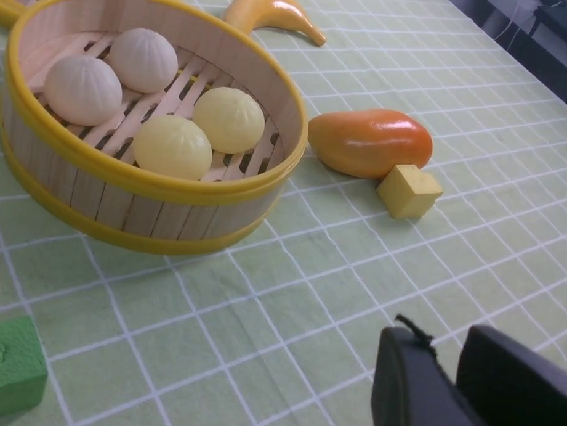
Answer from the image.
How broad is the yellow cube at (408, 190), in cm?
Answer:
Somewhere near 5.0 cm.
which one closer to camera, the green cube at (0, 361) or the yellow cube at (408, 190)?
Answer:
The green cube, by the look of it.
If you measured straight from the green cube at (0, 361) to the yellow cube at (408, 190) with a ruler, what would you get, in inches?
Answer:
Straight line: 14.2 in.
